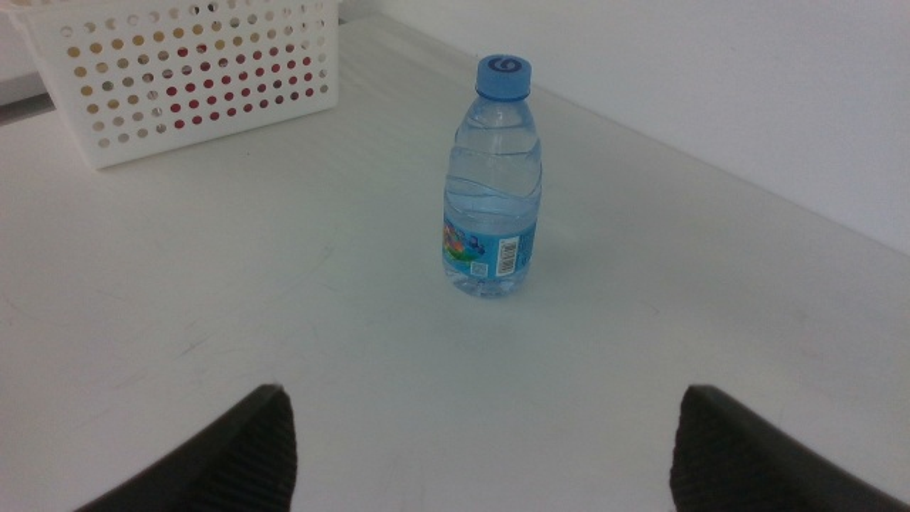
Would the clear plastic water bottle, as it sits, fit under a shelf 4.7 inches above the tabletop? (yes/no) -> No.
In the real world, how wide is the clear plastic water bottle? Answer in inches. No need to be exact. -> It's about 2 inches across.
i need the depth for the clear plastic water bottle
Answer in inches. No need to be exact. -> I'd say 15 inches.
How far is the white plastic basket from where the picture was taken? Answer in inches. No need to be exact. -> Approximately 20 inches.
